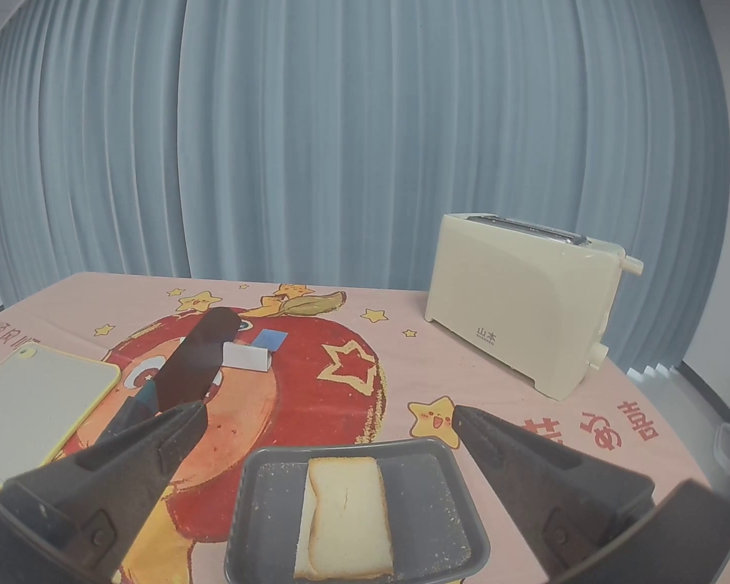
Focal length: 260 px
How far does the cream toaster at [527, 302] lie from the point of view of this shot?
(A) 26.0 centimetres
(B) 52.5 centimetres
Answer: A
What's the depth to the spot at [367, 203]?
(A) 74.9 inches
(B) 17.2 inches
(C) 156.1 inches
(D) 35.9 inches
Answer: D
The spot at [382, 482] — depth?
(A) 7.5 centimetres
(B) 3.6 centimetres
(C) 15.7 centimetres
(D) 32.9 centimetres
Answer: C
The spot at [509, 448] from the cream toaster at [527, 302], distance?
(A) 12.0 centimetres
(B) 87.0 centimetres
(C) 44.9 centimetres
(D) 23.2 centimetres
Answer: D
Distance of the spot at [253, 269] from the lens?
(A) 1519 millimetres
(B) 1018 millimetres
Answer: B
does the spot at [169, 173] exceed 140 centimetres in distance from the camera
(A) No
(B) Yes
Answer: A
